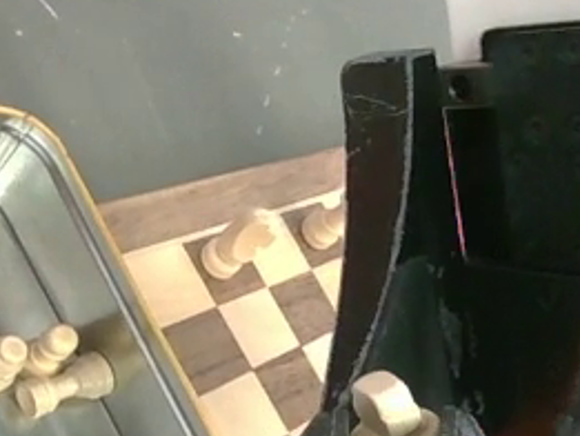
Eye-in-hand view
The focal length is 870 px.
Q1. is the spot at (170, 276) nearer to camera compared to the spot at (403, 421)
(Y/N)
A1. N

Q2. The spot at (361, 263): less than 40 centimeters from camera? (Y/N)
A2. Y

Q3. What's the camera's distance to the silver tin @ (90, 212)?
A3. About 30.9 centimeters

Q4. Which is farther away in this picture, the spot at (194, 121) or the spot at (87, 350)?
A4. The spot at (194, 121)

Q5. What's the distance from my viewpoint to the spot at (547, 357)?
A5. About 18.8 centimeters

